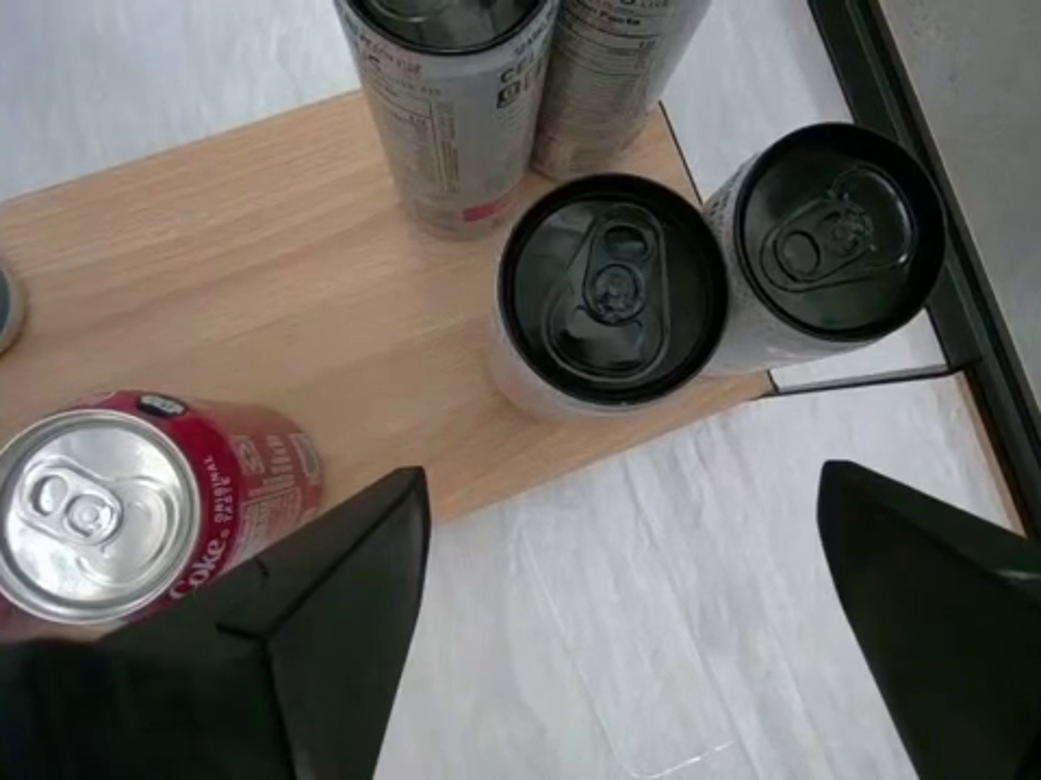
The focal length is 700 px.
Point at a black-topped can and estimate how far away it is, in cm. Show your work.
Location: (612, 302)
Opposite edges: (609, 176), (609, 414)
Apparent size = 414 - 176 = 238 px
Real size ≈ 5.4 cm
Distance from the camera = focal length · real size / apparent size = 700 · 5.4 / 238 = 15.9 cm
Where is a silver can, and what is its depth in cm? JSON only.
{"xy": [447, 55], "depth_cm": 16.8}
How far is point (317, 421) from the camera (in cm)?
29.9
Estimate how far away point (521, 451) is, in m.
0.30
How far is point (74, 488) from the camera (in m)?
0.17
